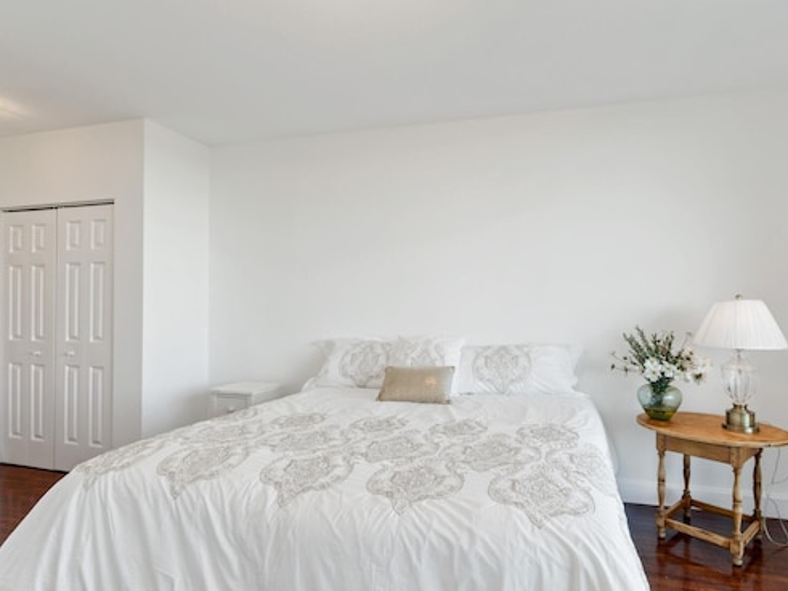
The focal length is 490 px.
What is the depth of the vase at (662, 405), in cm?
265.4
